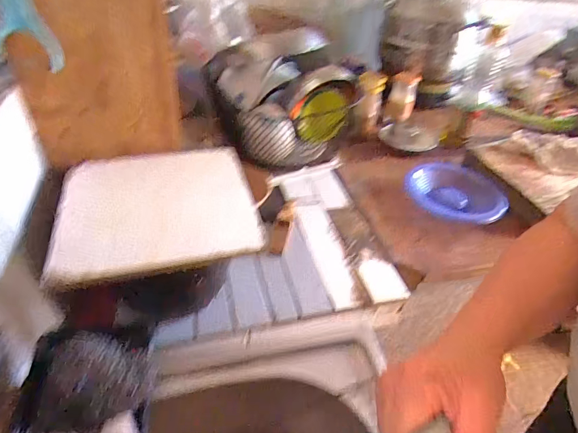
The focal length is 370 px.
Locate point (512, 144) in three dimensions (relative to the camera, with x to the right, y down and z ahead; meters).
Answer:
(0.476, -0.154, 0.796)

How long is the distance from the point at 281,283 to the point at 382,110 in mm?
602

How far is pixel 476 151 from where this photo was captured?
2.555 ft

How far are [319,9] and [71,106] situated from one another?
0.896 meters

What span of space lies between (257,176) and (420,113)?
59.1cm

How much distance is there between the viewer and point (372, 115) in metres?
0.865

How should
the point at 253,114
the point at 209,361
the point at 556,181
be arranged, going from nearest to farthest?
the point at 209,361 < the point at 253,114 < the point at 556,181

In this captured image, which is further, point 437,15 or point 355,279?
point 437,15

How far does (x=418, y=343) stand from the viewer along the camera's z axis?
2.544 feet

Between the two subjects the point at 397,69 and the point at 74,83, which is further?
the point at 397,69

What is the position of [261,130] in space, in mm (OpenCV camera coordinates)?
(-47, -147, 640)

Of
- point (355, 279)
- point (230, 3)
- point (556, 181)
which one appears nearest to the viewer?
point (355, 279)

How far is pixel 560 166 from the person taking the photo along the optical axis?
2.418 ft

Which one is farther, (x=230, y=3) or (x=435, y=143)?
(x=230, y=3)

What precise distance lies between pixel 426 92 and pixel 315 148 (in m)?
0.488

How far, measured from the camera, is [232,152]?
19.25 inches

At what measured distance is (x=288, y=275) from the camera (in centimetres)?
56.1

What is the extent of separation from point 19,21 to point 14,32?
0.53 inches

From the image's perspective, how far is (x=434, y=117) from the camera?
107.2cm

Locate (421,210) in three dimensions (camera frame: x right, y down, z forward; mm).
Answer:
(242, -11, 680)

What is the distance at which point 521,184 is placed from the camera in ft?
2.300

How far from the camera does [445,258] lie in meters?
0.602

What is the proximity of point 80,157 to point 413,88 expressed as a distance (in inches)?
29.89
